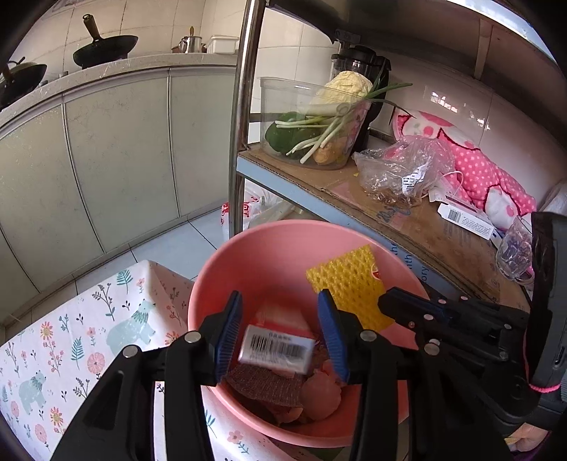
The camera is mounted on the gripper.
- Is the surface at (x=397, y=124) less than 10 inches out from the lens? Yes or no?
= No.
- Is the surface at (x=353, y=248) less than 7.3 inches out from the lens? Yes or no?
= No.
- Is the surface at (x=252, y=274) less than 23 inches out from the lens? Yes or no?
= Yes.
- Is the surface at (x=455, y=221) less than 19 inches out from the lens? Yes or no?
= Yes.
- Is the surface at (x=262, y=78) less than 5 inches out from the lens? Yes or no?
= No.
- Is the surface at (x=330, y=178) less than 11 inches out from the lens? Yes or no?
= No.
